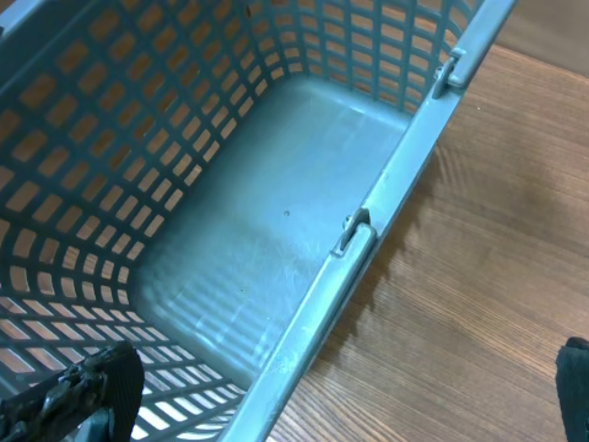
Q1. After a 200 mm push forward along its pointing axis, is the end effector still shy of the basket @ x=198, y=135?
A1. Yes

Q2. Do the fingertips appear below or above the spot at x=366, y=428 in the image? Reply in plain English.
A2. The fingertips appear above the spot at x=366, y=428 in the image.

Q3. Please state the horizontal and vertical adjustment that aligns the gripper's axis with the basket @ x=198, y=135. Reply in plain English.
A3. Shift 170 mm to the left and 37 mm down.

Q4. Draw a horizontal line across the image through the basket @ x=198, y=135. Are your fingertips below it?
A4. Yes.

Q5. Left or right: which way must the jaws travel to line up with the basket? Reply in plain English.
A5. Looks like left.

